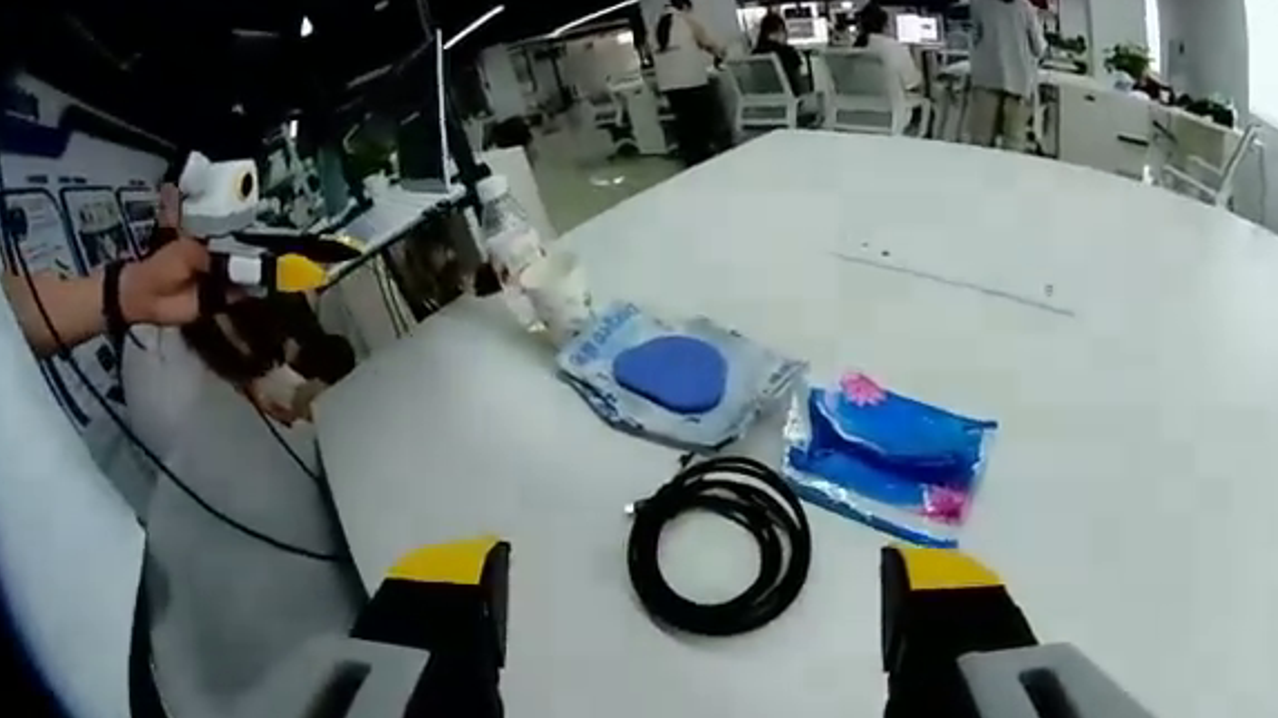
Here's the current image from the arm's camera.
If the paper cup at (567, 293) were picked up and set down right beside the blue tissue pack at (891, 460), would it have moved mostly away from the camera or toward the camera?
Answer: toward the camera
Approaching the blue tissue pack to sweep it over to the paper cup: come at it from the right or left, in camera terms?
Answer: right
Suppose the paper cup is rotated so it points at the blue tissue pack. Does it then point left or right in the camera's view?
Answer: right
Raising the minimum range of a depth filter until one of the paper cup or the blue tissue pack is dropped, which goes first?
Answer: the blue tissue pack
Sweeping upward from the bottom border of the picture, would the blue tissue pack be reached before the paper cup?
Answer: yes
